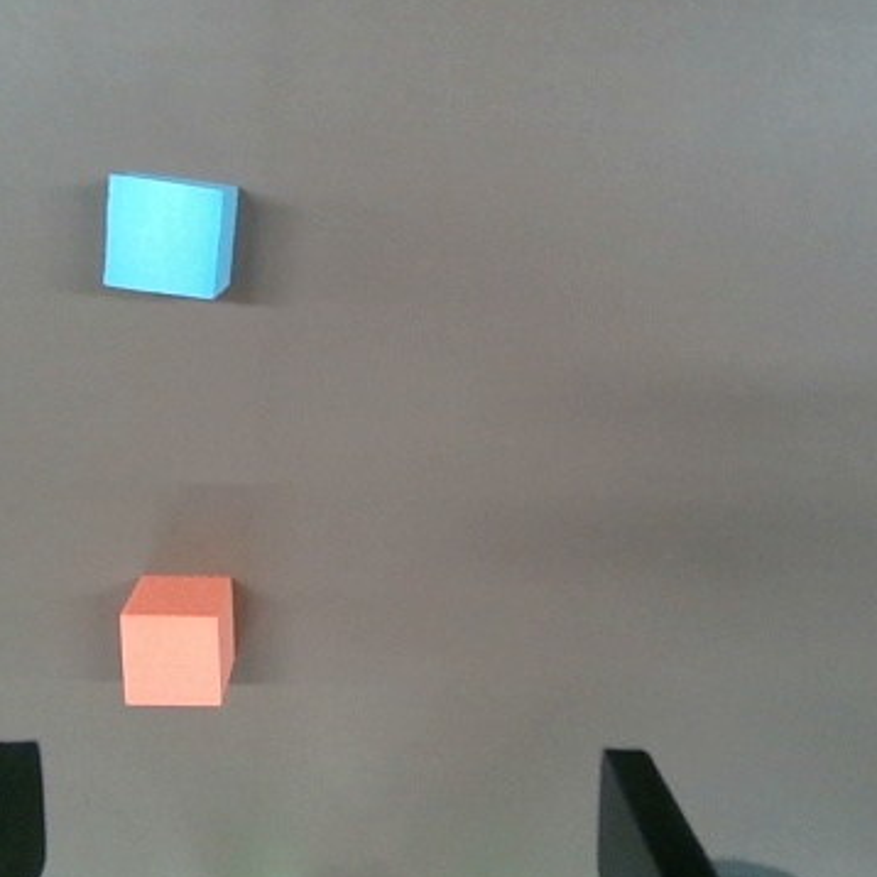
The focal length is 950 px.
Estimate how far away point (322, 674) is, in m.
0.66
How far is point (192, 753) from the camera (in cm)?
67.2
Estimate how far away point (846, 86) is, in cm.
55.8
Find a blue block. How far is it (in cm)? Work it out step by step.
Pixel: (167, 224)
Edges: (164, 292), (174, 180)
Apparent size = √((174 - 164)² + (292 - 180)²) = 112 px
True size ≈ 6.0 cm
Distance = focal length × true size / apparent size = 950 × 6.0 / 112 = 50.9 cm
